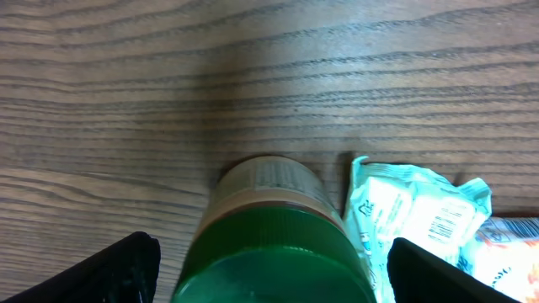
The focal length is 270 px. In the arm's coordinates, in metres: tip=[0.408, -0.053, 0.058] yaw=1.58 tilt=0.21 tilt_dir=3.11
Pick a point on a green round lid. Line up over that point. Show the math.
Green round lid: at (272, 255)
Where the gripper would land: (267, 249)
Error right in the image ~ 0.001 m
Error up in the image ~ 0.011 m, ignoring height (the point only appears below the landing spot because of the viewpoint)
Image right, in the arm's axes = (cos(yaw), sin(yaw)) = (cos(1.58), sin(1.58)) = (-0.009, 1.000)
Image up, in the arm's axes = (-sin(yaw), cos(yaw)) = (-1.000, -0.009)
Move = error right * image right + error up * image up = 0.001 * (-0.009, 1.000) + 0.011 * (-1.000, -0.009) = (-0.011, 0.001) m
Goal = tip + move = (0.408, -0.053) + (-0.011, 0.001) = (0.397, -0.052) m
Distance to move = sqrt((-0.011)**2 + 0.001**2) = 0.011 m
Lined up to begin with (within 0.02 m)? 0.011 < 0.02, so yes
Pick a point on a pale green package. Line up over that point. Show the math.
Pale green package: at (407, 204)
Where the gripper would land: (267, 249)
Error right in the image ~ 0.071 m
Error up in the image ~ -0.004 m
Image right, in the arm's axes = (cos(yaw), sin(yaw)) = (cos(1.58), sin(1.58)) = (-0.009, 1.000)
Image up, in the arm's axes = (-sin(yaw), cos(yaw)) = (-1.000, -0.009)
Move = error right * image right + error up * image up = 0.071 * (-0.009, 1.000) + (-0.004) * (-1.000, -0.009) = (0.003, 0.071) m
Goal = tip + move = (0.408, -0.053) + (0.003, 0.071) = (0.411, 0.018) m
Distance to move = sqrt(0.003**2 + 0.071**2) = 0.071 m
Lined up to begin with (within 0.02 m)? 0.071 >= 0.02, so no
